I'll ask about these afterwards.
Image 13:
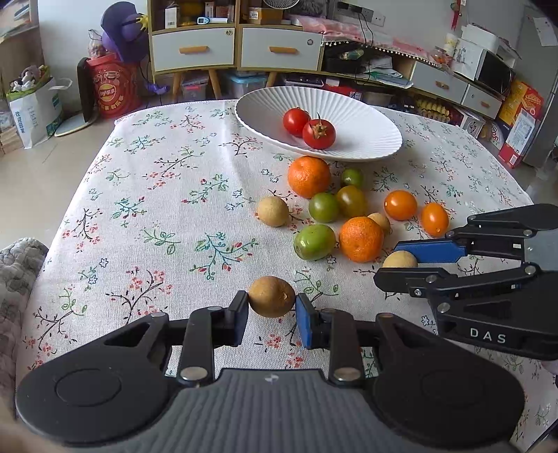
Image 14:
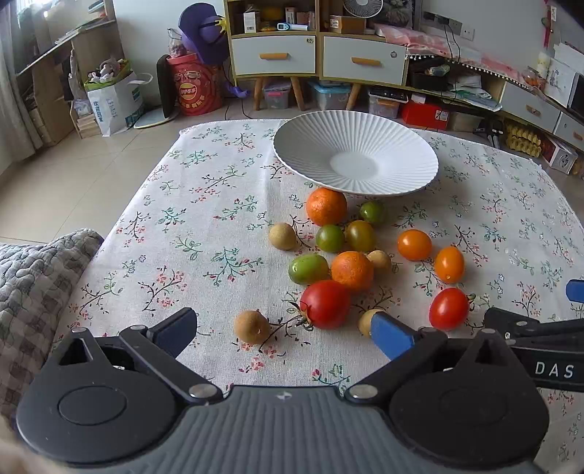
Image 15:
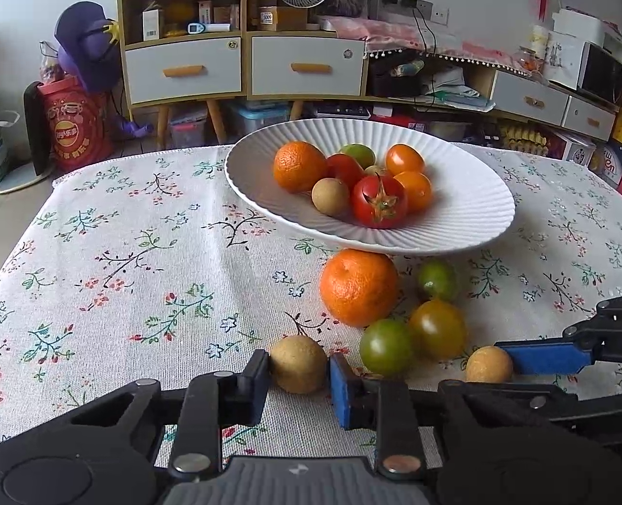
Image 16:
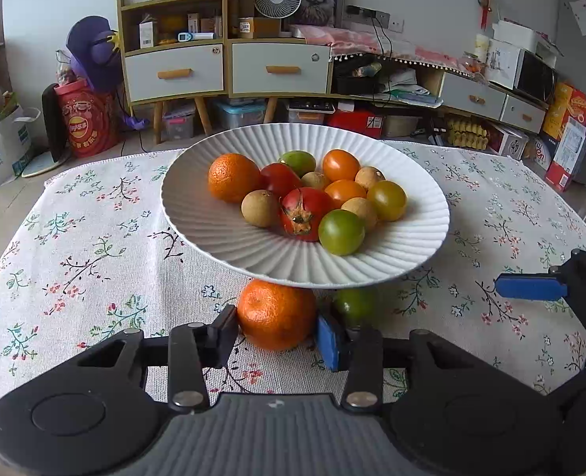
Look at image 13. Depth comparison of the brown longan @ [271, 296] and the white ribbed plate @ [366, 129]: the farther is the white ribbed plate.
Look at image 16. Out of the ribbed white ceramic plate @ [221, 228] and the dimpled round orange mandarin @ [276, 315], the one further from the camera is the ribbed white ceramic plate.
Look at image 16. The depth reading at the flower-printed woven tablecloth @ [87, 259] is 7.3in.
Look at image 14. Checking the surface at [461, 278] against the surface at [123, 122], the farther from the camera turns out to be the surface at [123, 122].
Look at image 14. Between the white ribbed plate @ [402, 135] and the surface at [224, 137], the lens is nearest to the white ribbed plate @ [402, 135].
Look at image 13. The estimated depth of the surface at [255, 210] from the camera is 9.3in.
